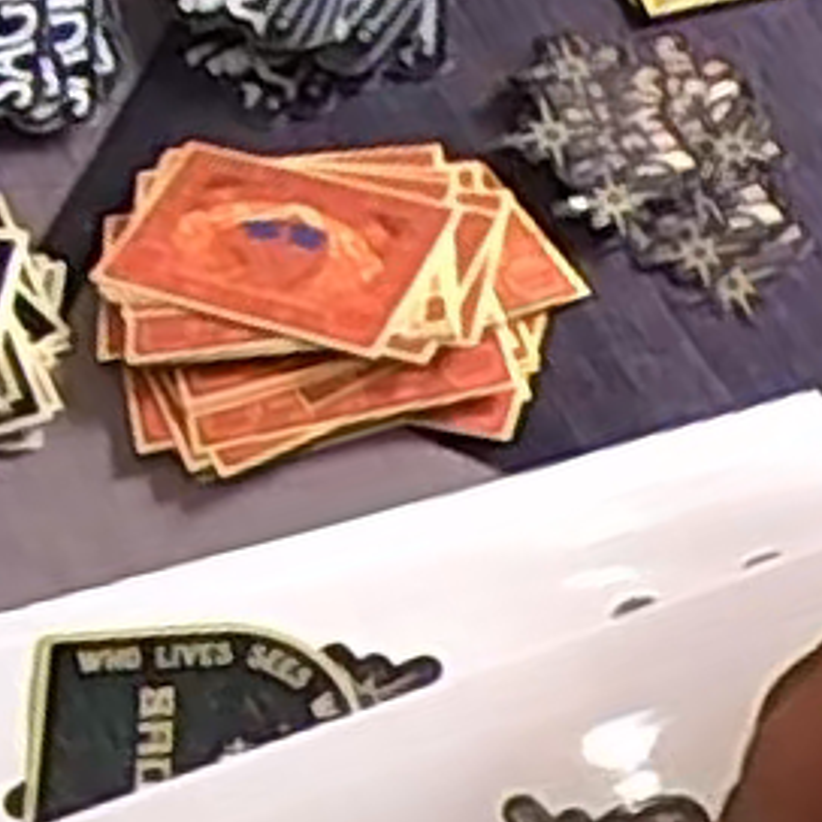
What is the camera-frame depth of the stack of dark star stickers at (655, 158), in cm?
50.6
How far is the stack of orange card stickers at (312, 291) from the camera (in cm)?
48.2
